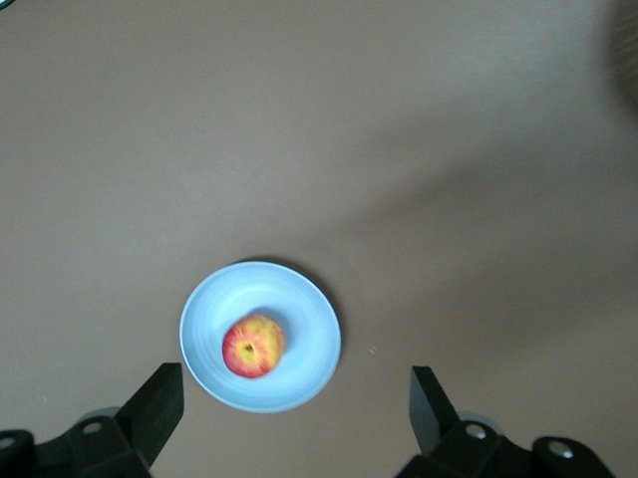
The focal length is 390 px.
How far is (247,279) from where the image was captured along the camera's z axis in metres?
0.48

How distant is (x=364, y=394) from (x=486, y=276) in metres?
0.22

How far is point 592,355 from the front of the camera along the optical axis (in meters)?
0.49

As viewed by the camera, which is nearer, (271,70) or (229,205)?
(271,70)

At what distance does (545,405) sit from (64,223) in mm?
666

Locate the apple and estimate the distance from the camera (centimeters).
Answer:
[251,347], 44.0 centimeters

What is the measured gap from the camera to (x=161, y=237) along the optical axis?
48.1cm

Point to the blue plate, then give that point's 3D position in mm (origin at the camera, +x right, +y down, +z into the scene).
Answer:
(299,374), at (-29, 171, 501)

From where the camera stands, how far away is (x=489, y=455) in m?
0.10

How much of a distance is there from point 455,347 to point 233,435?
325 millimetres

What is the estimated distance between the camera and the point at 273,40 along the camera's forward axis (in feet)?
1.42

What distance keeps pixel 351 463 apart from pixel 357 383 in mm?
124

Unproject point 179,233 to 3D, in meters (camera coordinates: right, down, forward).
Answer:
(-0.177, -0.012, 0.479)

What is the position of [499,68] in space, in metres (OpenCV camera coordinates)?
(0.200, -0.197, 0.431)

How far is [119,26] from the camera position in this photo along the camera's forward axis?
0.43m

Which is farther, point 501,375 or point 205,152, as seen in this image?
point 501,375

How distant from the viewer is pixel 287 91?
44.2 centimetres

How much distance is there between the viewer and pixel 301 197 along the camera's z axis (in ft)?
1.53
